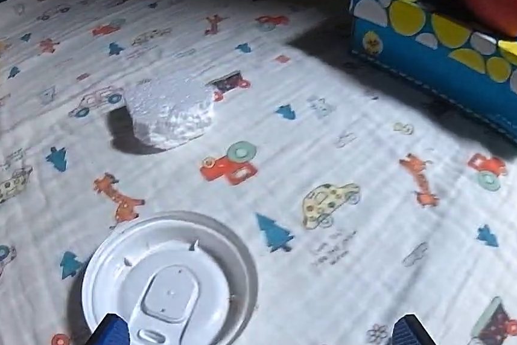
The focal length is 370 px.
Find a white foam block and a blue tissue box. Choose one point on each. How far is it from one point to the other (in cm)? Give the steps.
White foam block: pixel (172, 112), depth ≈ 25.1 cm
Blue tissue box: pixel (414, 28), depth ≈ 27.5 cm
Gap across the image ≈ 21.6 cm
Depth gap = 27.5 − 25.1 = 2.4 cm
Straight-line distance = √(gap across the image² + depth gap²) = √(21.6² + 2.4²) = 21.7 cm
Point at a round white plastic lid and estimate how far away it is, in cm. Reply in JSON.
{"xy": [179, 276], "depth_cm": 20.8}
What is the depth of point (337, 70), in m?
0.336
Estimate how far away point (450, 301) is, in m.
0.200
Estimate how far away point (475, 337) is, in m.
0.186
